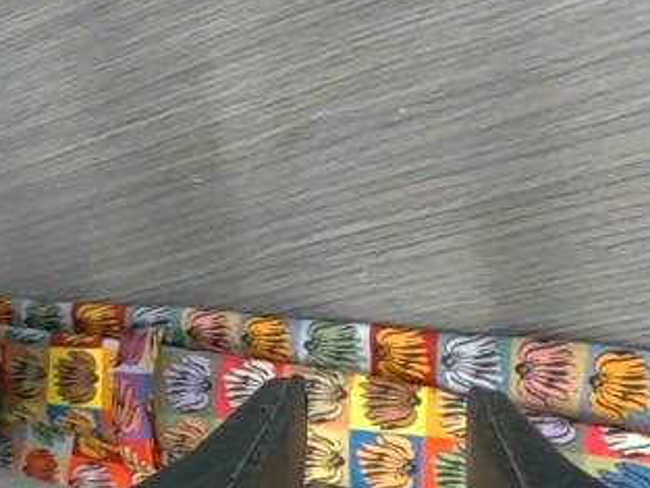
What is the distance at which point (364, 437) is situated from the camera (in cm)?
26.2

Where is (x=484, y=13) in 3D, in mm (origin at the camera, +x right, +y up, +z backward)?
(46, 65, -256)

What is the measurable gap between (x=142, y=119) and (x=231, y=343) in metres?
0.08

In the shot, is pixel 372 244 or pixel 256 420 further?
pixel 372 244

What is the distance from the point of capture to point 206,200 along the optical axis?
29.9cm

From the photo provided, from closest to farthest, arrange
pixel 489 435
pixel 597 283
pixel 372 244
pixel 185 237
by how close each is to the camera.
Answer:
pixel 489 435 < pixel 597 283 < pixel 372 244 < pixel 185 237

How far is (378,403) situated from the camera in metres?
0.26

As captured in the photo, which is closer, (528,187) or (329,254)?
(528,187)

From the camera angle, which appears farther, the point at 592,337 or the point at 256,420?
the point at 592,337

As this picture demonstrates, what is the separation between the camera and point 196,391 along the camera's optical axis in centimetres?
28.5

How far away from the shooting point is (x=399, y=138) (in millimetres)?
268

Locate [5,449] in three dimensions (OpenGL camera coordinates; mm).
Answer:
(-115, -75, -329)

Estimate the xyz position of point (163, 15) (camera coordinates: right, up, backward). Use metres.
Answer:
(-0.052, 0.074, -0.306)

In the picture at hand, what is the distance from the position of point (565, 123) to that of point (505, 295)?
51 millimetres

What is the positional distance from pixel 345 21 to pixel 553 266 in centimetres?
9.7

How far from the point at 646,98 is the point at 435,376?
97 mm

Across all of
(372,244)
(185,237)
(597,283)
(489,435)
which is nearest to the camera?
(489,435)

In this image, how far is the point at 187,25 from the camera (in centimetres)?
30.2

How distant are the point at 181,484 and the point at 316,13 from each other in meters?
0.21

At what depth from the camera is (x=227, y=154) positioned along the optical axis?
0.29m

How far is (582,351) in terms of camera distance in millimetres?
239

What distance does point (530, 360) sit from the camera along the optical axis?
0.24 m

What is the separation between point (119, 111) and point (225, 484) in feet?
0.77
